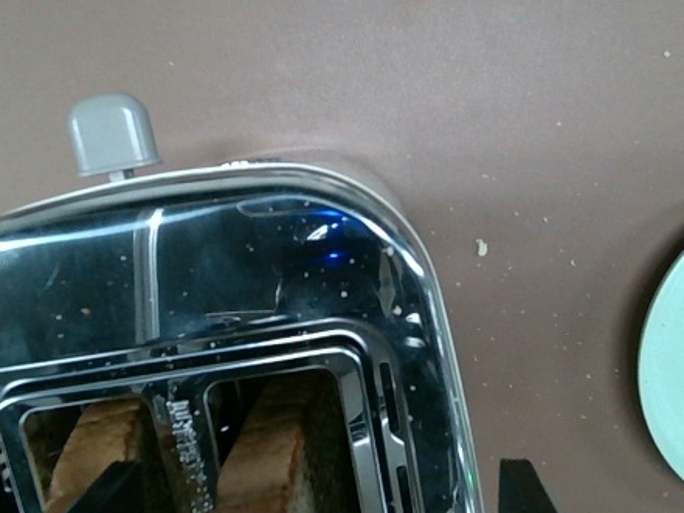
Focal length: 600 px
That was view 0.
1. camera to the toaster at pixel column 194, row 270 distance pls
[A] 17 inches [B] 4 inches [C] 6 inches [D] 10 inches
[C]
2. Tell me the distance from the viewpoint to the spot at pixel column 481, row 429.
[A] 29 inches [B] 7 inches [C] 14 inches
[C]
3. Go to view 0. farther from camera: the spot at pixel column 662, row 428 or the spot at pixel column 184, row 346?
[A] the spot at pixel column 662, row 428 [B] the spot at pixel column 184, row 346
[A]
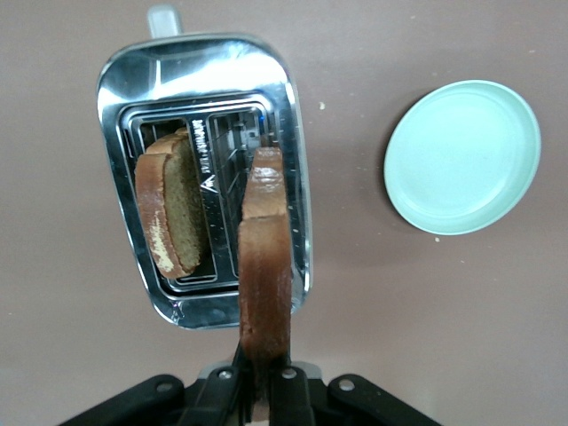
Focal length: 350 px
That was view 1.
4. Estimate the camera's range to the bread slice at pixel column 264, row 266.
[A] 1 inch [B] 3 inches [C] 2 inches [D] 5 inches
[D]
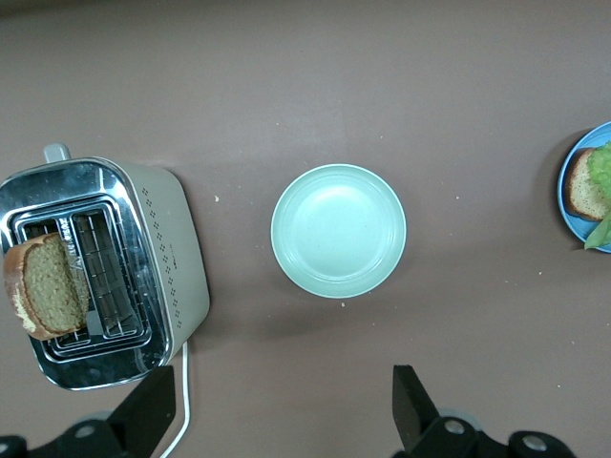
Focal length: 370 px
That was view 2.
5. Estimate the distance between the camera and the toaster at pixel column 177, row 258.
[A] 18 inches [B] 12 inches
[A]
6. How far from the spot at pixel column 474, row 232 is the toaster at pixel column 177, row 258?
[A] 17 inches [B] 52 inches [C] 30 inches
[A]
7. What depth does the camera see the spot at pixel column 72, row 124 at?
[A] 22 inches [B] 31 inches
[A]
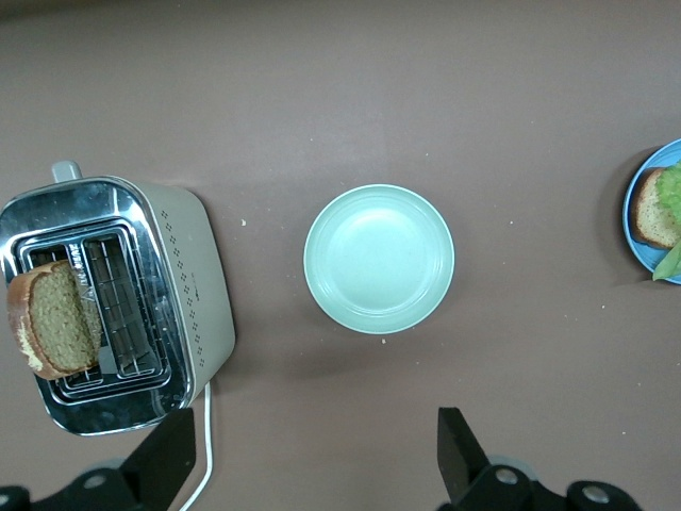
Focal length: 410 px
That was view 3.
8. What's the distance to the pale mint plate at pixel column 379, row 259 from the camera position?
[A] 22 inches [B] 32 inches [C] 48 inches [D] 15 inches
[A]
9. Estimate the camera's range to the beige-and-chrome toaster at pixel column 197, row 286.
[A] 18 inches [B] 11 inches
[A]
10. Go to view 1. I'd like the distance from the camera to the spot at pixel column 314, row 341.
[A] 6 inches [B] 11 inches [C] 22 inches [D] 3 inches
[C]
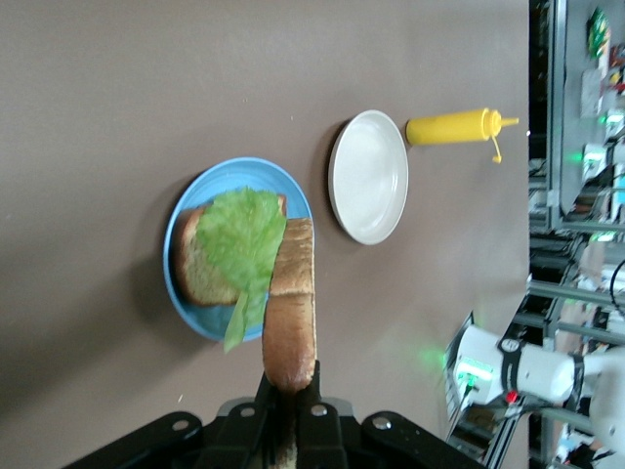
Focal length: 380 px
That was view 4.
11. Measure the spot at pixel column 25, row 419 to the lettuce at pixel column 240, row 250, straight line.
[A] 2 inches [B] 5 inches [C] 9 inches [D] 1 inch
[C]
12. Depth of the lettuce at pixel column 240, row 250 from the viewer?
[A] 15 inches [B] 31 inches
[A]
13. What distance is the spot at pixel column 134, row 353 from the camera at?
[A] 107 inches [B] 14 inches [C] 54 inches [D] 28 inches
[B]
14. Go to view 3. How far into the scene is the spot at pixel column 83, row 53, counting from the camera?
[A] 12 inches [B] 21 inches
[B]
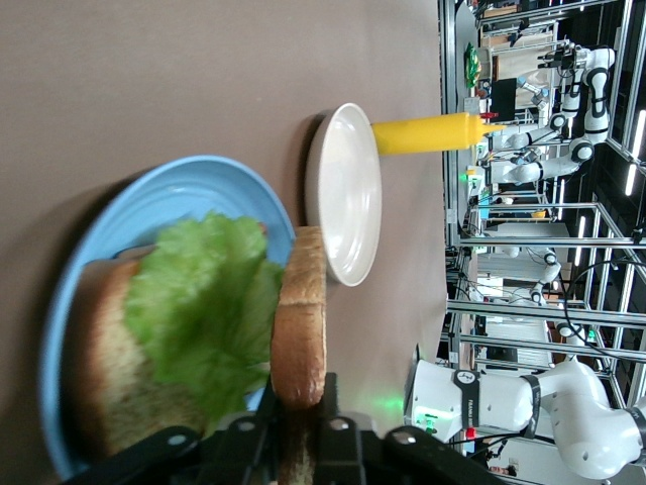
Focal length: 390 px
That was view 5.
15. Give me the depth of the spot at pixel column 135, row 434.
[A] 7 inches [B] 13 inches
[A]
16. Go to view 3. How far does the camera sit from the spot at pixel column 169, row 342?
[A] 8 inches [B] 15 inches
[B]
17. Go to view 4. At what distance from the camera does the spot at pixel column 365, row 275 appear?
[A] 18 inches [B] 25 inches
[B]
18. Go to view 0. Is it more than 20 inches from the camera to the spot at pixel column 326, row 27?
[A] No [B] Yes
[A]
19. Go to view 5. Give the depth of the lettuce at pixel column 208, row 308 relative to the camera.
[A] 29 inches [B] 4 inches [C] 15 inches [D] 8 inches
[D]
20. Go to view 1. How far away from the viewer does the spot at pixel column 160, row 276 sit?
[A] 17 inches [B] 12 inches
[B]
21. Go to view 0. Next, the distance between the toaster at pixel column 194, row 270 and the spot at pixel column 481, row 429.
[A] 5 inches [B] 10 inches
[B]
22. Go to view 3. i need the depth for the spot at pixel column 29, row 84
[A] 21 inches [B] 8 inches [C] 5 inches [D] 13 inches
[A]
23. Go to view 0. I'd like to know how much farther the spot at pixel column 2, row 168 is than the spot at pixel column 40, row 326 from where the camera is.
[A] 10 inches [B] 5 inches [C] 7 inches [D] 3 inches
[C]
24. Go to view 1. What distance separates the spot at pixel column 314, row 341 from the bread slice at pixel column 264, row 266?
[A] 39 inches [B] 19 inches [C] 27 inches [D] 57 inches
[B]
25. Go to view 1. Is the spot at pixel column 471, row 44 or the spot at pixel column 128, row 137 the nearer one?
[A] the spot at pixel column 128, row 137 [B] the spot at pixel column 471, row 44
[A]
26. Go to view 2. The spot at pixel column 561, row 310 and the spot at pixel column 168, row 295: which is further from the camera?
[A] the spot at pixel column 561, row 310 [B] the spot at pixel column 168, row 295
[A]
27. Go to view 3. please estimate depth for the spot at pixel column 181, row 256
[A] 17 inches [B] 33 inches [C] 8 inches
[A]
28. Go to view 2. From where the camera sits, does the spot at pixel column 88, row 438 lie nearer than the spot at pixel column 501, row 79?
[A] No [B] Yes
[B]
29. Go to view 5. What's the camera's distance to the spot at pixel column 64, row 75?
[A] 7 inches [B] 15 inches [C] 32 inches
[A]
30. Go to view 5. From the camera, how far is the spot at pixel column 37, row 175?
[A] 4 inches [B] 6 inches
[B]
